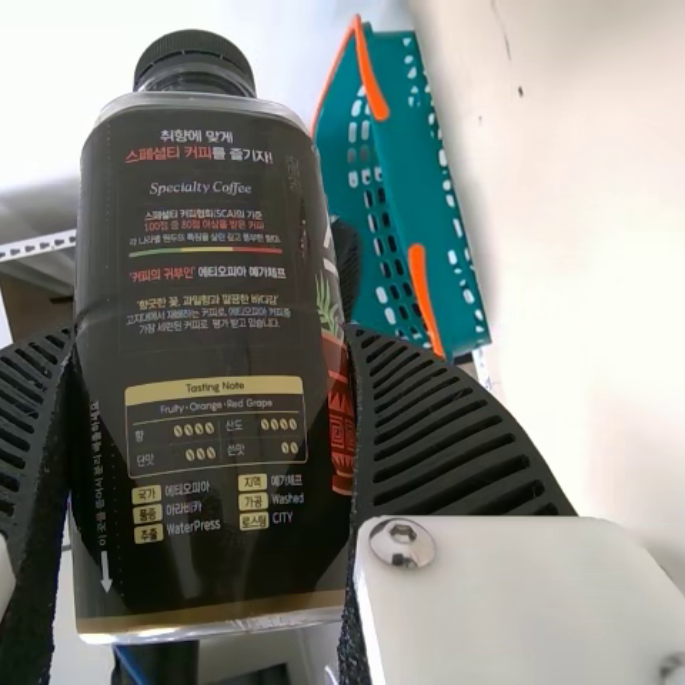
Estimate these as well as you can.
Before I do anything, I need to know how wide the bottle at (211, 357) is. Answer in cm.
4.9
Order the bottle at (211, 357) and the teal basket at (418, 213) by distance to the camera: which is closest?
bottle
